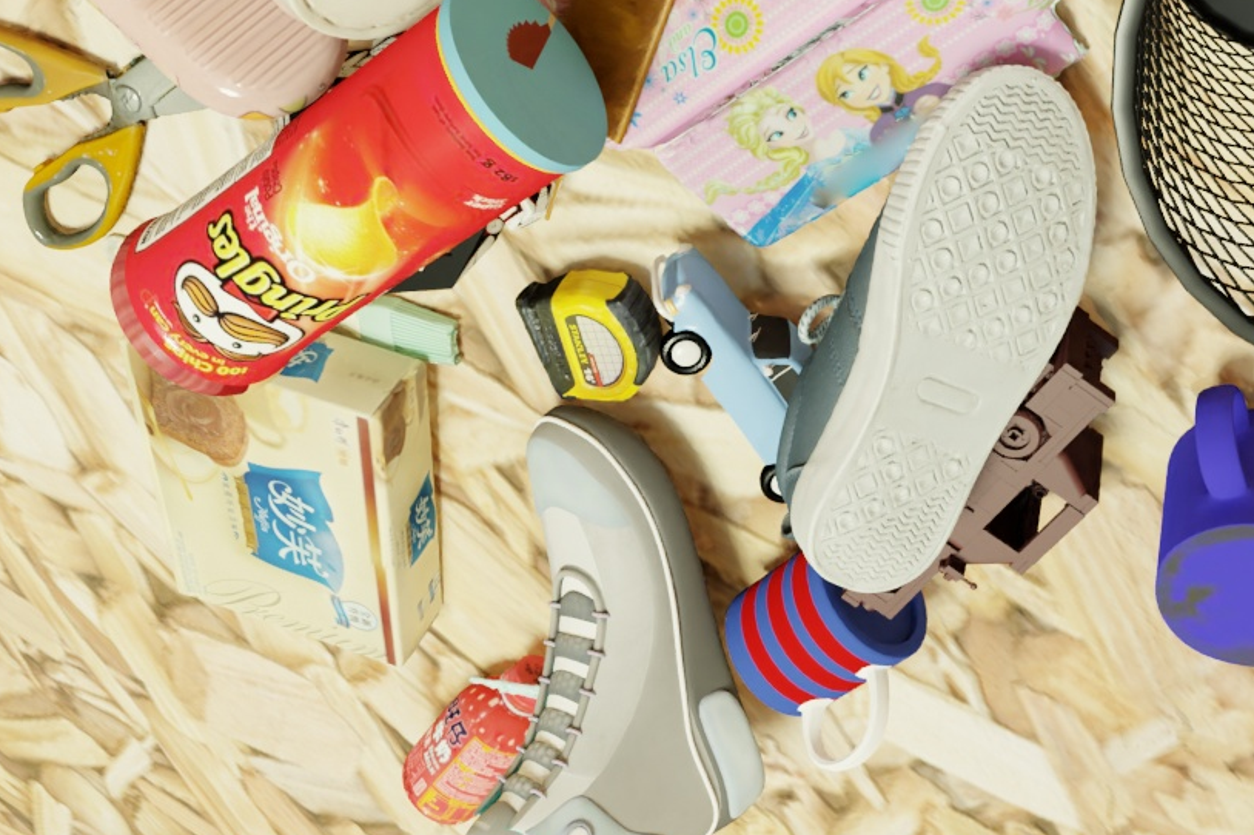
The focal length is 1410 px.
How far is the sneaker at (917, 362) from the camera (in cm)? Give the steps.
Edges: (1056, 80), (824, 580)
True size parallel to the image plane ≈ 23.5 cm
Apparent size = √((1056 − 824)² + (580 − 80)²) = 551 px
Depth = focal length × true size / apparent size = 1410 × 23.5 / 551 = 60.1 cm
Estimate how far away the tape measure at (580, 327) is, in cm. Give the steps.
Edges: (527, 330), (663, 330)
True size parallel to the image plane ≈ 6.7 cm
Apparent size = 663 − 527 = 136 px
Depth = focal length × true size / apparent size = 1410 × 6.7 / 136 = 69.5 cm
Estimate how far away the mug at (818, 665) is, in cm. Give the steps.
Edges: (916, 596), (841, 772)
True size parallel to the image plane ≈ 9.8 cm
Apparent size = √((916 − 841)² + (772 − 596)²) = 191 px
Depth = focal length × true size / apparent size = 1410 × 9.8 / 191 = 72.3 cm
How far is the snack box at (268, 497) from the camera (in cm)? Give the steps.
Edges: (333, 332), (333, 645)
True size parallel to the image plane ≈ 17.7 cm
Apparent size = 645 − 332 = 313 px
Depth = focal length × true size / apparent size = 1410 × 17.7 / 313 = 79.7 cm
